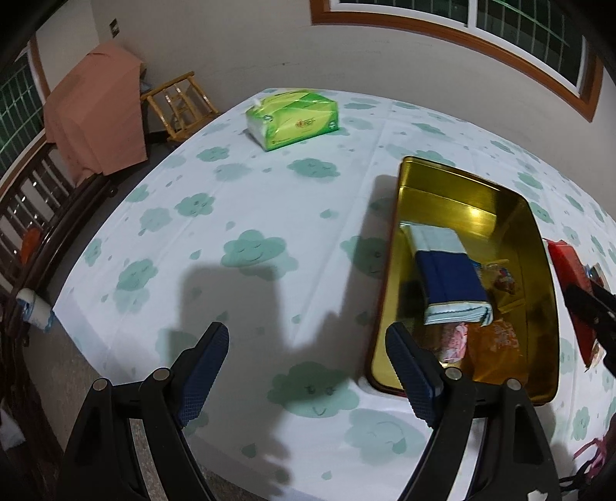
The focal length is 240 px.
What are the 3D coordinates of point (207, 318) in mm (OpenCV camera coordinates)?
(-89, 50, 195)

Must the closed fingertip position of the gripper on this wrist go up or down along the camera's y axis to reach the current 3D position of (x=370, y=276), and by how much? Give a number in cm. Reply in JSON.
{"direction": "up", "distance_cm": 2.2}

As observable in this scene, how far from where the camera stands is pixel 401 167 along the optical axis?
213 mm

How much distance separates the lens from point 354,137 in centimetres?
34.1

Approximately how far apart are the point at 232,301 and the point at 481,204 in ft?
0.997

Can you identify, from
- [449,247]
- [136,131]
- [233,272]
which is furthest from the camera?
[136,131]

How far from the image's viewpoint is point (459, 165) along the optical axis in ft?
0.969

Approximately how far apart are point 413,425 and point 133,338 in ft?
0.869

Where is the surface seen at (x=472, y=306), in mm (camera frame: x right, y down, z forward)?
(111, 30, 129)

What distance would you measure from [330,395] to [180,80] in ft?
5.650

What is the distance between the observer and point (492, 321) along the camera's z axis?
0.148 meters

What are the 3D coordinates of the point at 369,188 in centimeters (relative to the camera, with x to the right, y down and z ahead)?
(7.4, -8.8, 26.9)

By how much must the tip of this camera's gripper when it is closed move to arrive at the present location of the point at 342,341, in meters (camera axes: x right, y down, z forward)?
(0.028, 0.027, 0.047)

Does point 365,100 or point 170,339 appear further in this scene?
point 365,100

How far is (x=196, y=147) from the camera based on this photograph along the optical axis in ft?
1.229

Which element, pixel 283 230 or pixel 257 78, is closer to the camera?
pixel 283 230

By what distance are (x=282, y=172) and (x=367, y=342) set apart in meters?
0.233

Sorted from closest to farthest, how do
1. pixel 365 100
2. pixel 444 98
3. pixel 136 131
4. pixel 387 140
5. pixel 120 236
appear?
1. pixel 120 236
2. pixel 387 140
3. pixel 365 100
4. pixel 444 98
5. pixel 136 131

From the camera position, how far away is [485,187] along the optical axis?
21.1 cm

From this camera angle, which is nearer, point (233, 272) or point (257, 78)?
point (233, 272)

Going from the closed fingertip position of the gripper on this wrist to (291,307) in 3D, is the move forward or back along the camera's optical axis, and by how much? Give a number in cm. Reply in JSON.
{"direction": "forward", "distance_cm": 6.6}

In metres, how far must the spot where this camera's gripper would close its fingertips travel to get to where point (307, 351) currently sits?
0.057

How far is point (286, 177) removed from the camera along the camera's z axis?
0.954ft

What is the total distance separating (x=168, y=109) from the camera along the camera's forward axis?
1.189 metres

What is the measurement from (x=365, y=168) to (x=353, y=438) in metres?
0.299

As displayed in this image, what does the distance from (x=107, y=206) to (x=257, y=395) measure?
2022 mm

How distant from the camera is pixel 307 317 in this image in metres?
0.191
